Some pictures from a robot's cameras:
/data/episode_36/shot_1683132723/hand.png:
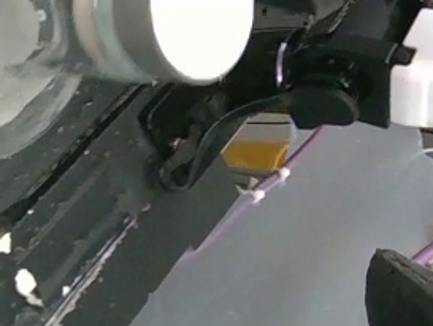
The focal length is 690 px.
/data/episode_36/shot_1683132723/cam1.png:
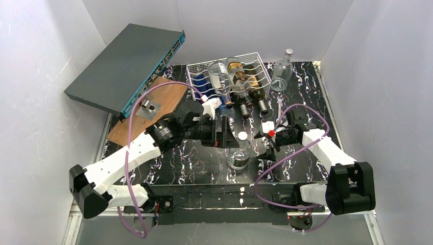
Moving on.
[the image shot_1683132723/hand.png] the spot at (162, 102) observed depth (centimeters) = 47.0
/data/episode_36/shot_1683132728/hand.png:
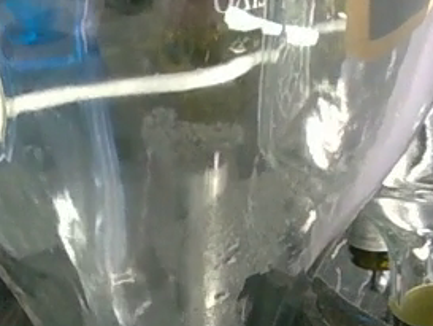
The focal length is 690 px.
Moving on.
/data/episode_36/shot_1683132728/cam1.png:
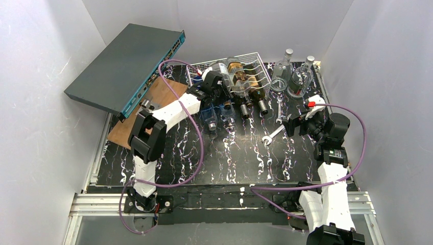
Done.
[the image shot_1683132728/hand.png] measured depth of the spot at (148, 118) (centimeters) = 10.1
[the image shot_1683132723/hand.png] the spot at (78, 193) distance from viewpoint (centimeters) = 43.1
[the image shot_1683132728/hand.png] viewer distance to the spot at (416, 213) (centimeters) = 15.4
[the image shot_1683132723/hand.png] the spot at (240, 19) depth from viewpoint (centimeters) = 15.9
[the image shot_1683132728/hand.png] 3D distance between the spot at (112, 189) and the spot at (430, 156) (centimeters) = 7.1
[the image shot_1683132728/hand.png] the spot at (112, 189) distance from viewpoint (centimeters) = 10.2
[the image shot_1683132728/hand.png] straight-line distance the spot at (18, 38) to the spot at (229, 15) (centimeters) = 3.1
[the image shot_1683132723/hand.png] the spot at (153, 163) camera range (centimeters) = 47.7
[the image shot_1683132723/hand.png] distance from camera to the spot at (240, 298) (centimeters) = 56.5
